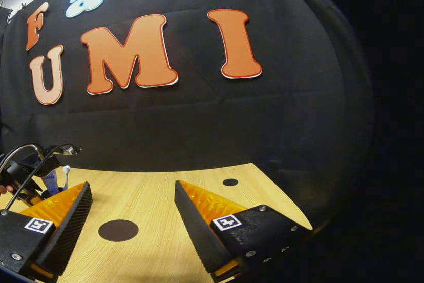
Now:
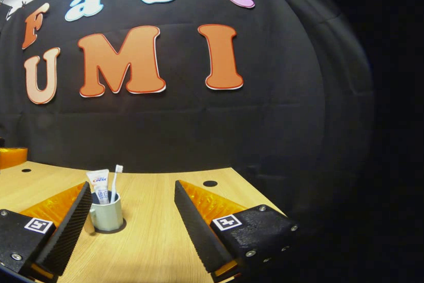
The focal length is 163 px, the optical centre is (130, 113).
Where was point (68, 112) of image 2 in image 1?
[77, 111]
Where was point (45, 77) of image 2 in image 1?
[51, 77]
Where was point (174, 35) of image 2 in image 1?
[182, 22]
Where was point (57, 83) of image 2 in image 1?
[63, 82]
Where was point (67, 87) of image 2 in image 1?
[73, 85]
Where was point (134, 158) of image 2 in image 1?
[148, 156]
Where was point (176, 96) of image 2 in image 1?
[190, 88]
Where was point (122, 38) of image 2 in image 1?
[127, 30]
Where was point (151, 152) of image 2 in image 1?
[167, 150]
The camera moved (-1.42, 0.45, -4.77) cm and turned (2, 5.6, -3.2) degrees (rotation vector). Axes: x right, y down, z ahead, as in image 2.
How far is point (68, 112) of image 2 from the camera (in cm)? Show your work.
Match in image 1: (77, 111)
Lens distortion: small
Corrected for the turn = (77, 111) rotated by (-2, -5.6, 3.2) degrees = (59, 113)
Shift in x = 59 - 68 = -9 px, too small to triangulate
Depth by eye: about 73.2 cm
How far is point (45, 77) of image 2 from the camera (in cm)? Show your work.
Match in image 1: (51, 77)
Lens distortion: too large to triangulate
Depth by eye: about 76.1 cm
